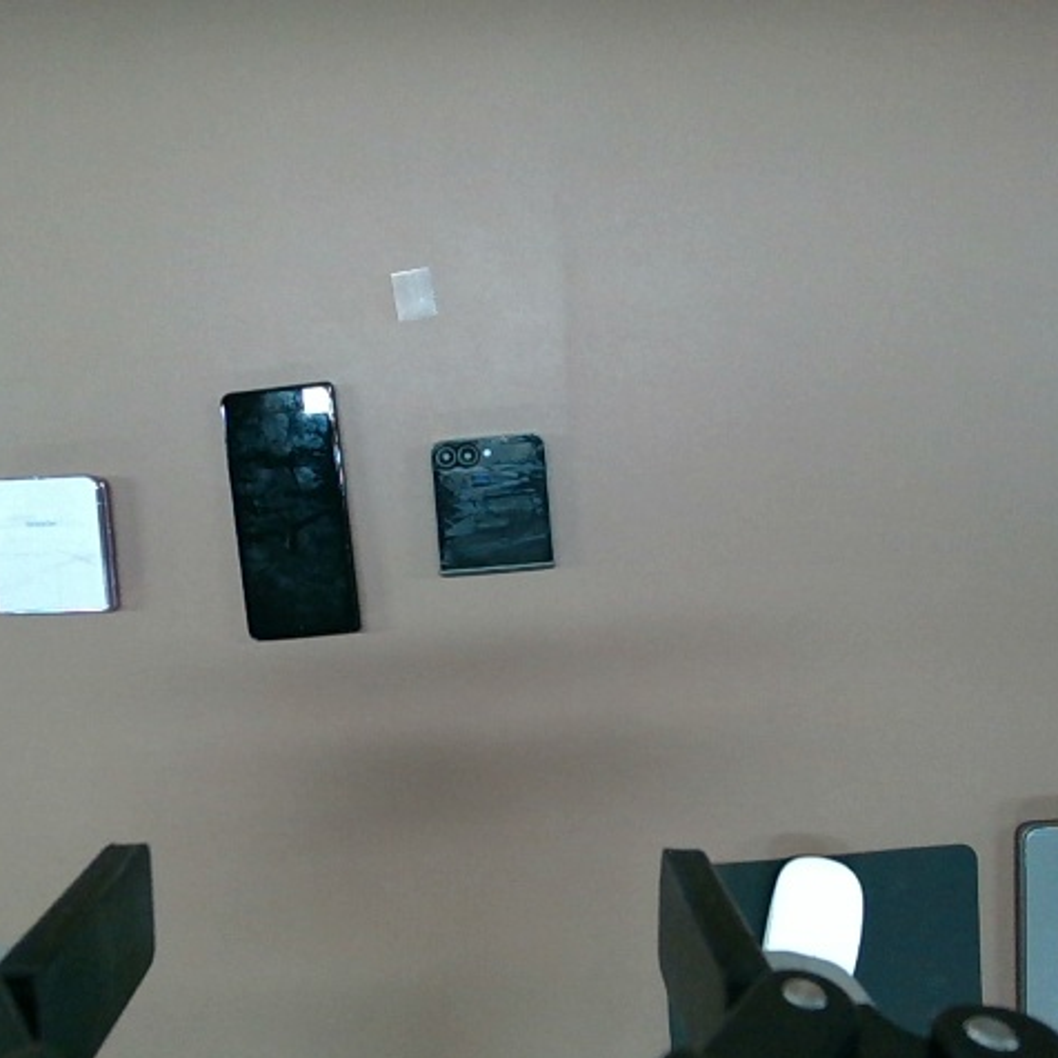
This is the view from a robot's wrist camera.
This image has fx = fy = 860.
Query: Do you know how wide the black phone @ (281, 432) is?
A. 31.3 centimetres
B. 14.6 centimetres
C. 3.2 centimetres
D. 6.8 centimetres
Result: D
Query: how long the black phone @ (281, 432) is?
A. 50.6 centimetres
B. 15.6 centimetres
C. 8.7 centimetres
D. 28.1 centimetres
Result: B
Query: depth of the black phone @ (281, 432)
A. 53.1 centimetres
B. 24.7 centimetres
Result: A
